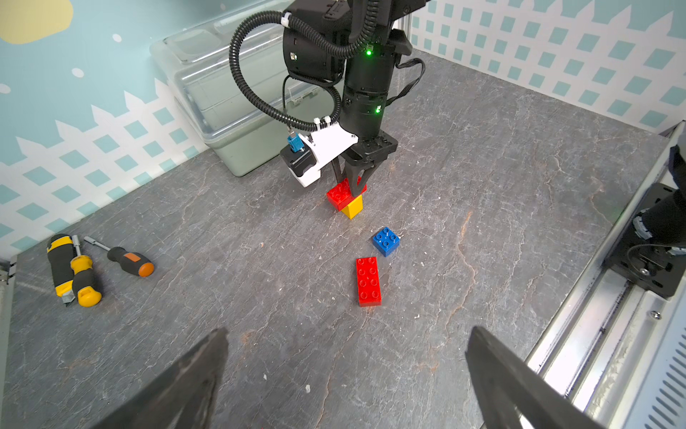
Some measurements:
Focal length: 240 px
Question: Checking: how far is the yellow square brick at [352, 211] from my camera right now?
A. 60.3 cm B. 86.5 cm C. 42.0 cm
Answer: C.

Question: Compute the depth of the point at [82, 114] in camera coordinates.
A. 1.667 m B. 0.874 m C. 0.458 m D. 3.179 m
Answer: C.

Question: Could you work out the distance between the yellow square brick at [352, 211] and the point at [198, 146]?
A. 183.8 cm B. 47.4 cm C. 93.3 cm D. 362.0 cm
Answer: B.

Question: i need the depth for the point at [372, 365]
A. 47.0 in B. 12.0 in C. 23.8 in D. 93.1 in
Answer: B.

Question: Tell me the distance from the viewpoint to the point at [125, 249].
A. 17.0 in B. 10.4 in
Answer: A.

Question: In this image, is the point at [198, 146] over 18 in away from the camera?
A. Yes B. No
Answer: A.

